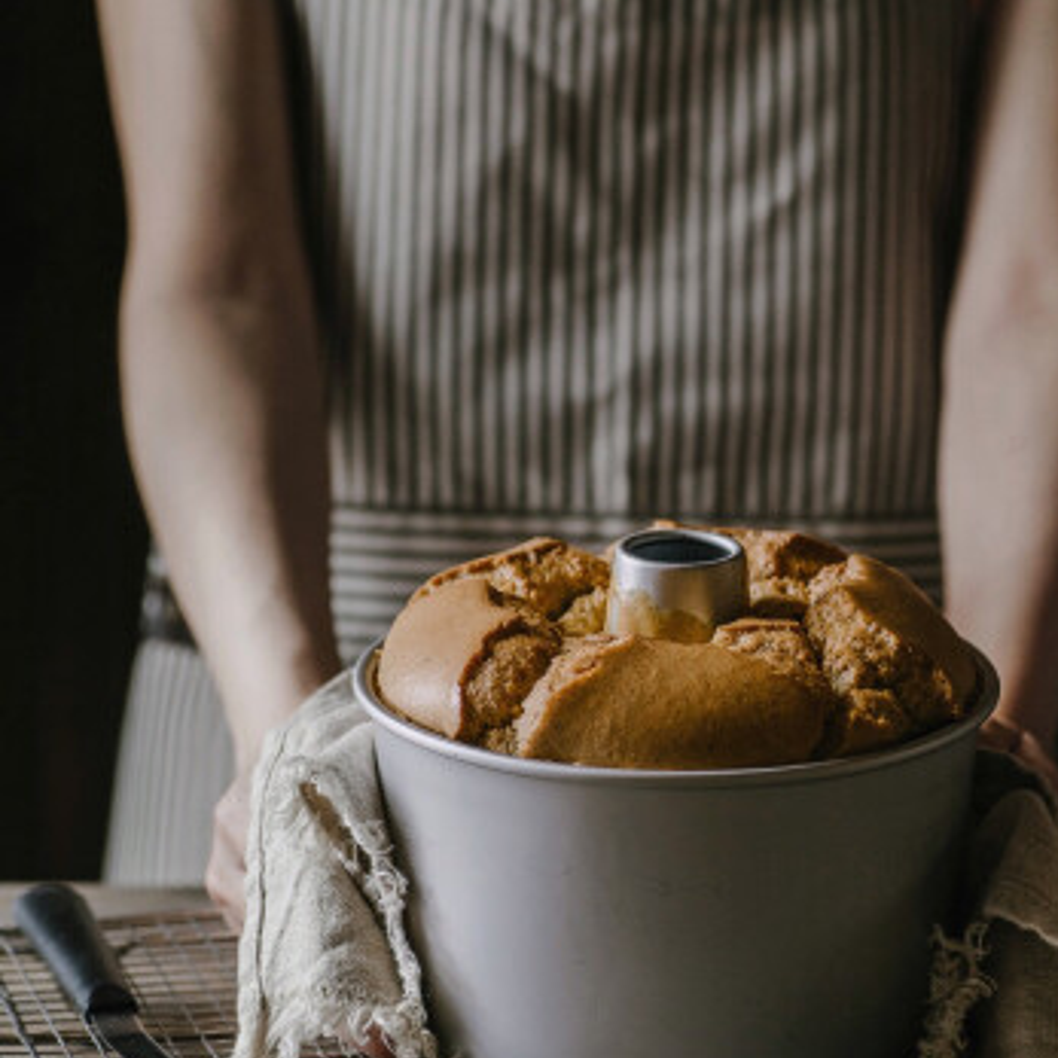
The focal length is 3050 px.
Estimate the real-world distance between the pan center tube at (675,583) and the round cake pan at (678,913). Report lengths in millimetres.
Somewhere around 129 mm.
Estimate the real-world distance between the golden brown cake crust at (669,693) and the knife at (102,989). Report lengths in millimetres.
Somewhere around 292 mm.
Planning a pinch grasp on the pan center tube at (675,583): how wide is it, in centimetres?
Close to 5.3 cm.
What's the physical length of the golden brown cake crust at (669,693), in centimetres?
My estimate is 22.7 cm.
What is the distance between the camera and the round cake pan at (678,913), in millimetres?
Maybe 1135 mm.
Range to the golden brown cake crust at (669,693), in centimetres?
Estimated at 113.2 cm.
